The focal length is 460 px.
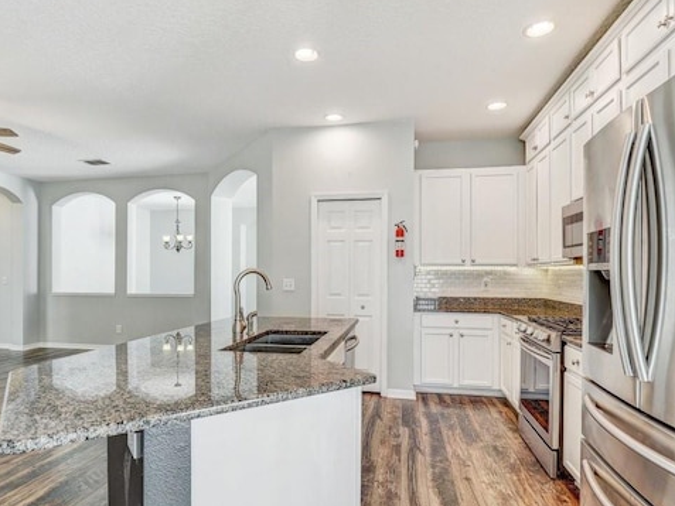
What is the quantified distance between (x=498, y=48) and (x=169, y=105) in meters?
2.75

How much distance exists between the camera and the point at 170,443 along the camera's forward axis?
1.07m

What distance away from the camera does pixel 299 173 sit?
15.4 feet

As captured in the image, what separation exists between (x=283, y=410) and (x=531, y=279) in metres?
4.41

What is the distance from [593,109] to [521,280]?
241 centimetres

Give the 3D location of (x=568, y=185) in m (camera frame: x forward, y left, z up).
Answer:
(3.48, -1.69, 0.49)

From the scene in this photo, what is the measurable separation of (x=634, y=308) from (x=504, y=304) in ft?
12.2

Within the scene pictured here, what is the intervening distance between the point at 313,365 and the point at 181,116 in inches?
141

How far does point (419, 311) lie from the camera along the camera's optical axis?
185 inches

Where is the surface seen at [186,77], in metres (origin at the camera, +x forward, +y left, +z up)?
(3.51, 1.17, 1.35)

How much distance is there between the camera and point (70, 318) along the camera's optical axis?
716 cm

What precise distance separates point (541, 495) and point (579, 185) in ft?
6.54

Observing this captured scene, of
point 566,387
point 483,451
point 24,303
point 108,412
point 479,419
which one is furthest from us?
point 24,303

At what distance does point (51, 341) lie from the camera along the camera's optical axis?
7.21 metres

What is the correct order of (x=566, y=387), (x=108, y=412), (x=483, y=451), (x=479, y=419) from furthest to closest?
(x=479, y=419) > (x=483, y=451) > (x=566, y=387) > (x=108, y=412)

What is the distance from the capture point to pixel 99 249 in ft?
29.7

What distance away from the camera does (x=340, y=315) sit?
4594mm

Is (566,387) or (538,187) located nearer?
(566,387)

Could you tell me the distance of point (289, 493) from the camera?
1.21 m

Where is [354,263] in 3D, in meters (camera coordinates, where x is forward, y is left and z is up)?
(4.63, -0.16, -0.11)

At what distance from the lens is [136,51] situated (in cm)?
308

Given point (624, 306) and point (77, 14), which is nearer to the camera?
point (624, 306)

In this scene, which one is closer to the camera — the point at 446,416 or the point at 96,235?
the point at 446,416
